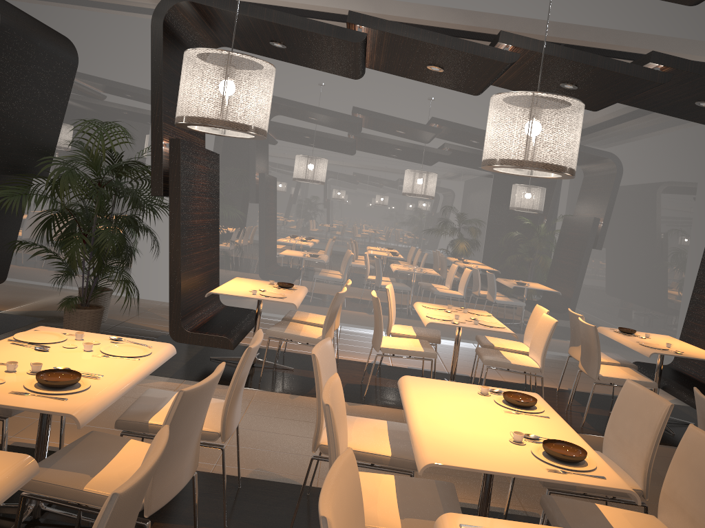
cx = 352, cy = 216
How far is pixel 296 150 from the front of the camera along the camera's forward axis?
7982 millimetres

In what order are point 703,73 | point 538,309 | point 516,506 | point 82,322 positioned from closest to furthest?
point 516,506
point 703,73
point 82,322
point 538,309

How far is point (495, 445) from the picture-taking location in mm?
2416

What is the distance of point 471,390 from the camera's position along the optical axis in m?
3.17

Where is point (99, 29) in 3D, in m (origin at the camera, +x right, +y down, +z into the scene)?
(-3.32, -2.45, 7.99)

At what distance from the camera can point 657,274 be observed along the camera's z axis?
7963 millimetres

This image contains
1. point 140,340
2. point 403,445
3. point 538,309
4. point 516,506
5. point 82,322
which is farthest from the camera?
point 538,309

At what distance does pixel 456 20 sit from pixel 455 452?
5913 millimetres

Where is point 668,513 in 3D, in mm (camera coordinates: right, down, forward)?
(1297, 1222, 2495)

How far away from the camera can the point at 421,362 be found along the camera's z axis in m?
6.74

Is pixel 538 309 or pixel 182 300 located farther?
pixel 538 309

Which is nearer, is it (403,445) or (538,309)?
(403,445)

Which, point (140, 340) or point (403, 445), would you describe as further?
point (140, 340)

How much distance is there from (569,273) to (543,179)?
1.27 metres

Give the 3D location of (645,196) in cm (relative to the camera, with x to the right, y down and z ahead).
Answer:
(383, -26, 795)

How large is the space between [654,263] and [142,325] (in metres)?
6.41

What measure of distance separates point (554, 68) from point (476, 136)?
2.70m

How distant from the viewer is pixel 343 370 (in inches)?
236

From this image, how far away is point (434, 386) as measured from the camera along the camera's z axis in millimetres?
3148

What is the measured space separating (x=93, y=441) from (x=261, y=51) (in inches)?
176

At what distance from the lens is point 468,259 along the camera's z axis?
7.98 metres

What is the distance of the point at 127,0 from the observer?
8003 mm

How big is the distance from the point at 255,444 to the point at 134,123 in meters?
5.38
